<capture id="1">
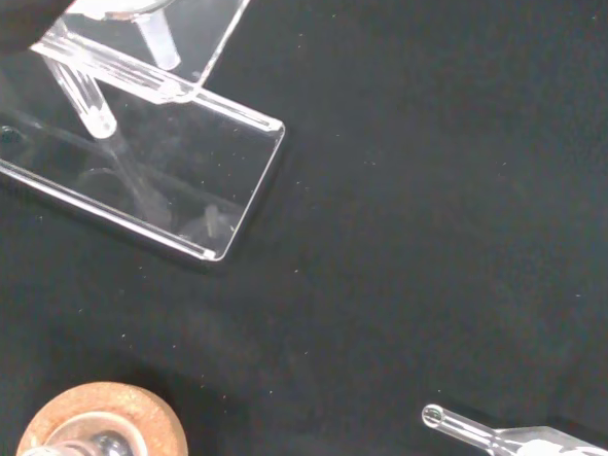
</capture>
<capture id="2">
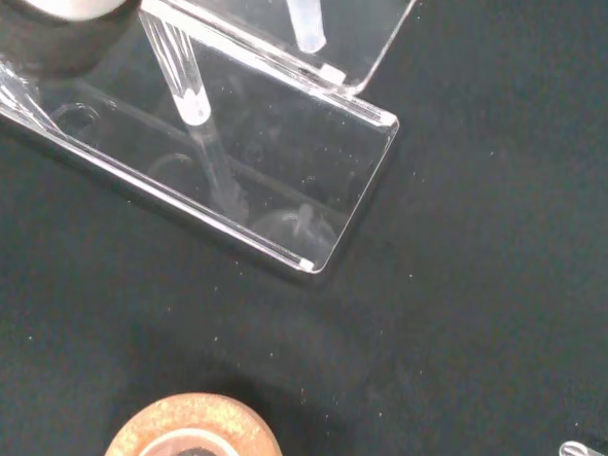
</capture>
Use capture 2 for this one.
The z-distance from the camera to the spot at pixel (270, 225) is 0.327 metres.
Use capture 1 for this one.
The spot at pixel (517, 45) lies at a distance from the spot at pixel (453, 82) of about 0.052 metres.
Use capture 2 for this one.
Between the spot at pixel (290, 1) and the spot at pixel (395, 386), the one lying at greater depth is the spot at pixel (290, 1).
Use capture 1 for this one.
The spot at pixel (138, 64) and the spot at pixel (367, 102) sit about 0.219 metres from each other.
